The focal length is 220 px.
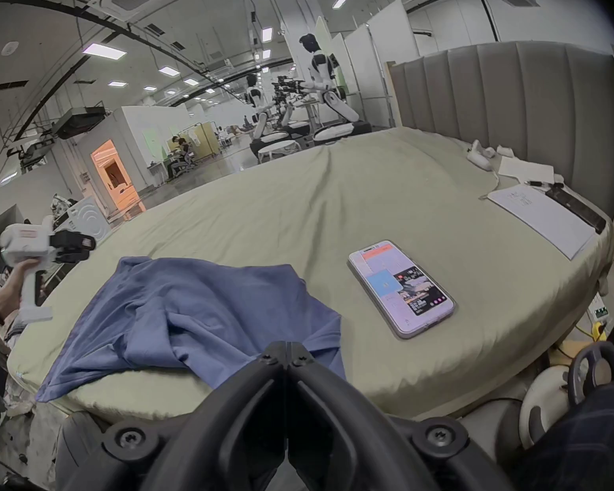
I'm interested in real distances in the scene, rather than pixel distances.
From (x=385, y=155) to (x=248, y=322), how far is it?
0.677 metres

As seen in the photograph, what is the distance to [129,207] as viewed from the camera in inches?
205.84

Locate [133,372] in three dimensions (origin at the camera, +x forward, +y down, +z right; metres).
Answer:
(0.209, 0.173, -0.229)

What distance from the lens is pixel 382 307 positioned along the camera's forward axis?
234mm

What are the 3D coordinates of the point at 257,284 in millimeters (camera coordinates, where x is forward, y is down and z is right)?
(279, 50, -63)

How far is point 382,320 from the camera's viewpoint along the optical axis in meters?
0.227

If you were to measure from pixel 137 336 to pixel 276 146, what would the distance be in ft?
5.517

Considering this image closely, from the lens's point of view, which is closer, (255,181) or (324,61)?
(255,181)

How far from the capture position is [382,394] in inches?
6.63

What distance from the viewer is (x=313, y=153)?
984mm

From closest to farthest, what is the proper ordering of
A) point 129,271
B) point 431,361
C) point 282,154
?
point 431,361 < point 129,271 < point 282,154

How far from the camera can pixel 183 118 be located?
6468mm

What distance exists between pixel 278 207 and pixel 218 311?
339 mm

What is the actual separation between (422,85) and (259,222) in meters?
0.923

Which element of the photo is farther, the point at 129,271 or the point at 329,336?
the point at 129,271

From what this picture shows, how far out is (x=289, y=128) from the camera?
4.476 metres

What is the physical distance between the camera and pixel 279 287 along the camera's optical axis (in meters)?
0.271

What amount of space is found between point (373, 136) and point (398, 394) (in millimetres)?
1130

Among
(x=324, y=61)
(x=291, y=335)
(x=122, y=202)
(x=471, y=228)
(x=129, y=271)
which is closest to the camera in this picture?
(x=291, y=335)

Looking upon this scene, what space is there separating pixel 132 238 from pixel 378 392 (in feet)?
3.257

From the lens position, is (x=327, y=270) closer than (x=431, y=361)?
No

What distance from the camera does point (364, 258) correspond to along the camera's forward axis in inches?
12.12

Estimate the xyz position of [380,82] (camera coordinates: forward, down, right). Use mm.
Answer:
(2758, -2465, 1189)
